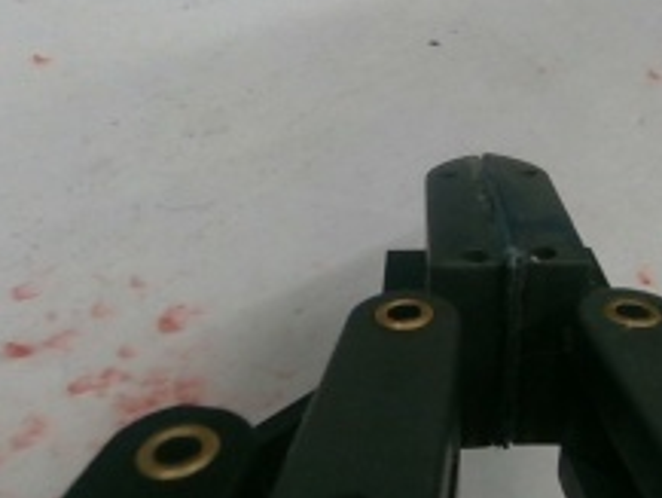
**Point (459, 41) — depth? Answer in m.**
Looks like 0.18 m.

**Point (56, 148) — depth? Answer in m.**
Looks like 0.15 m.

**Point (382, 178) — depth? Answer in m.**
Looks like 0.15 m.

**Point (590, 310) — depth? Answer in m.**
Looks like 0.08 m.

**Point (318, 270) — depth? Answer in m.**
Looks like 0.14 m.

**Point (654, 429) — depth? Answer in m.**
Looks like 0.06 m.

